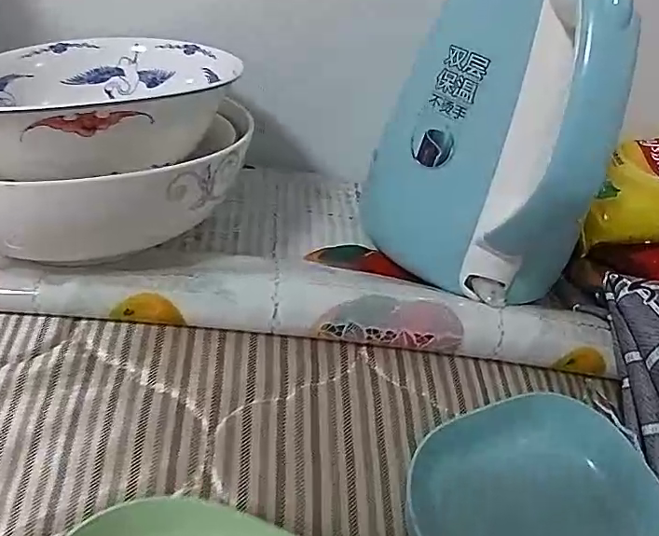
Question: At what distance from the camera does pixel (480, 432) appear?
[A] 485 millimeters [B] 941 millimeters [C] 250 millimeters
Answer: [C]

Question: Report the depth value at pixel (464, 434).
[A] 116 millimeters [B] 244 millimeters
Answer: [B]

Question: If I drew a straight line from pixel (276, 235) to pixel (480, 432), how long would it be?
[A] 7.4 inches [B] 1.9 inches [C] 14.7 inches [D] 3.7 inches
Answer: [A]

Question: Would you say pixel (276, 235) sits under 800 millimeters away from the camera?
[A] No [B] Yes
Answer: [B]

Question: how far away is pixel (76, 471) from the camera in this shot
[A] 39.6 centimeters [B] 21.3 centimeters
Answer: [B]

